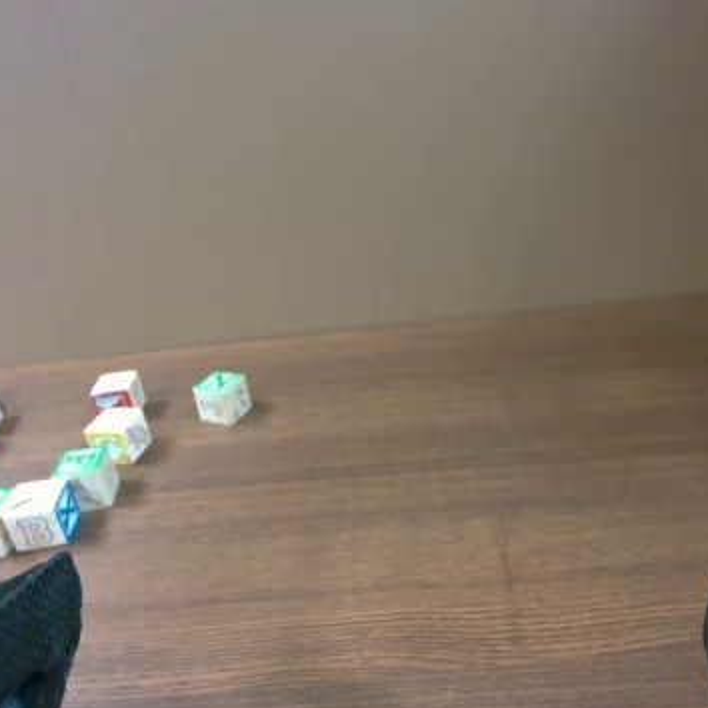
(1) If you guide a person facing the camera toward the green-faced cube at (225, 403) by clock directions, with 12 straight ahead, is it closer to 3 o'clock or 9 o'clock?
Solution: 3 o'clock
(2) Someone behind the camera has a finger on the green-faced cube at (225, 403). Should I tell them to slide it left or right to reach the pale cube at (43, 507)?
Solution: left
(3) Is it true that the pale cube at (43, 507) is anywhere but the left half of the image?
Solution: no
